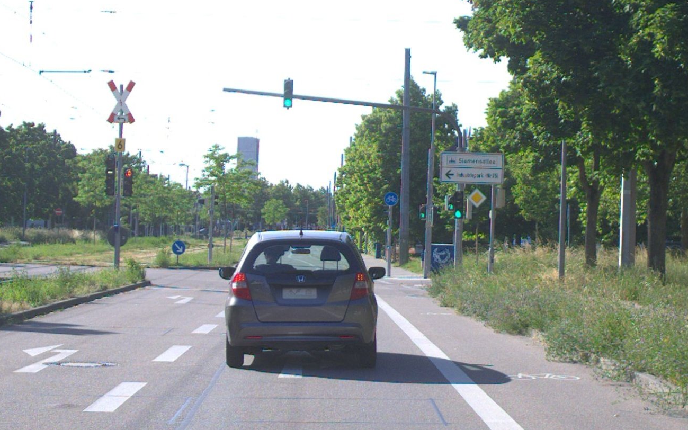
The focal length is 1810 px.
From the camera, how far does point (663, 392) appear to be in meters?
17.2

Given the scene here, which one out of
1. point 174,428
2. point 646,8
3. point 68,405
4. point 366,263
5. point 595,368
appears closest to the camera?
point 174,428

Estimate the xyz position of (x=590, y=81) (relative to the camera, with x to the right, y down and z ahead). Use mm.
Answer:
(4666, -2514, 34392)

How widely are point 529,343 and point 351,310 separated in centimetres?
683

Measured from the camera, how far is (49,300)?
109 ft

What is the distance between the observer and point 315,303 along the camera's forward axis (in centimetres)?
1899

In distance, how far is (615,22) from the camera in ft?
113

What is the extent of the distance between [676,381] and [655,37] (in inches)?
699

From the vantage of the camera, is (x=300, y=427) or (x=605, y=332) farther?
(x=605, y=332)

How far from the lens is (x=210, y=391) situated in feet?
55.7

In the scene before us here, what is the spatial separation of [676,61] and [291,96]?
22.6 meters

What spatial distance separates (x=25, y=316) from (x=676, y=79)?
39.1ft

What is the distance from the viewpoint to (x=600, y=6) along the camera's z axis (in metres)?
38.3

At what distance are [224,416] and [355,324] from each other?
4.41 metres

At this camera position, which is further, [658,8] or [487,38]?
[487,38]

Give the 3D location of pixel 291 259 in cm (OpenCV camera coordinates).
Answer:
(-60, 50, 2084)

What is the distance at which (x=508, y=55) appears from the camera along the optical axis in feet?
152

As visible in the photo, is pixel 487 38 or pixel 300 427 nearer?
pixel 300 427

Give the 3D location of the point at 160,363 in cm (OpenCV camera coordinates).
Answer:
(-208, 166, 2047)

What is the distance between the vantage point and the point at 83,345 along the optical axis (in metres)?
23.3

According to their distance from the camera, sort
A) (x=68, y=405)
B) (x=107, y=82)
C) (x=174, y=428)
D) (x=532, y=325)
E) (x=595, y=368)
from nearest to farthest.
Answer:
(x=174, y=428)
(x=68, y=405)
(x=595, y=368)
(x=532, y=325)
(x=107, y=82)

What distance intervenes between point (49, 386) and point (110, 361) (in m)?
3.17

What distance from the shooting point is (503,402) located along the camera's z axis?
16114 mm
